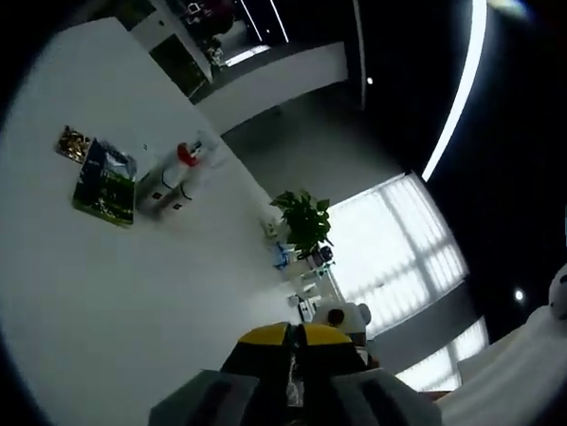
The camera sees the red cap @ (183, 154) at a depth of 28.6cm.
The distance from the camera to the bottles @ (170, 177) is 27.8cm.
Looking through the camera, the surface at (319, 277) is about 119.8cm away.
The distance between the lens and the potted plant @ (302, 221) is 103.9cm.
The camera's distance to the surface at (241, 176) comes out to 112.0cm.
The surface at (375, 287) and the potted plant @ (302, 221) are 165.6cm apart.
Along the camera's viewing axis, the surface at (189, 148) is 29.1cm out.
